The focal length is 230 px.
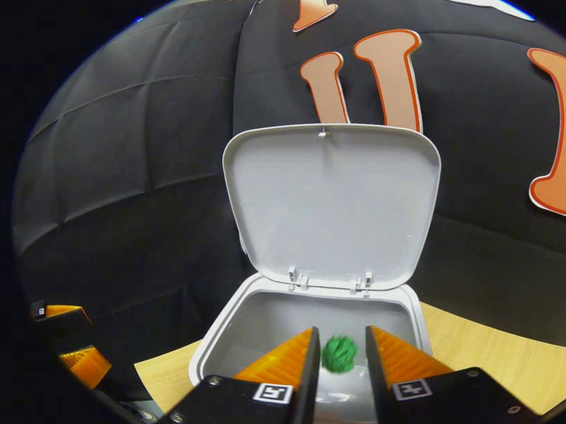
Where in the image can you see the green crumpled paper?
(339, 353)

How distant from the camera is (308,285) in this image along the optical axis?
0.261m

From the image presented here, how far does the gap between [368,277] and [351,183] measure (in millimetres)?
126

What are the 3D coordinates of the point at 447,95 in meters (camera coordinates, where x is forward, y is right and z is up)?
(0.227, 0.234, 0.218)

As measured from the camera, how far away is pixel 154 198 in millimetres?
637

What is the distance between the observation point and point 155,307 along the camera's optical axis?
684 millimetres

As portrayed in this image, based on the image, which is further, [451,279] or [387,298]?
[451,279]

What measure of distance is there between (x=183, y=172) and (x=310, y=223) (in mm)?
605

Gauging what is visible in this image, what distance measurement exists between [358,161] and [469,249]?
32.6 cm

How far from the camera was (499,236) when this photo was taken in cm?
23.8

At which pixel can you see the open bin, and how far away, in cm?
[250, 327], 24.2 cm

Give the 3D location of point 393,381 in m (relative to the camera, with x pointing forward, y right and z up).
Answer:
(0.061, 0.043, -0.085)

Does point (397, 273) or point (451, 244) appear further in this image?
point (451, 244)

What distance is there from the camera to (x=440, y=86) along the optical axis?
229 millimetres

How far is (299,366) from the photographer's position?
3.47 inches

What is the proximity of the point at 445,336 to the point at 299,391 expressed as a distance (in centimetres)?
53.2

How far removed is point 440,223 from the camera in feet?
1.116

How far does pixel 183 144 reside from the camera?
0.664m
